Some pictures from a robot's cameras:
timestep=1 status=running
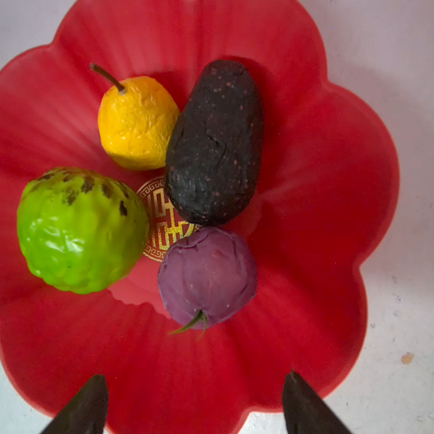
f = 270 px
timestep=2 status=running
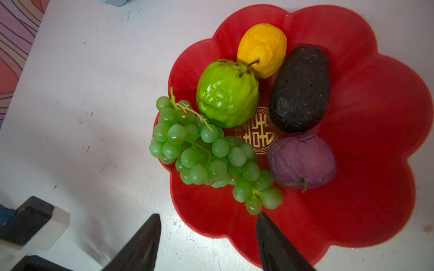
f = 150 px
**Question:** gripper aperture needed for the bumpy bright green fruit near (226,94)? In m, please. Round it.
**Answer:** 0.07 m

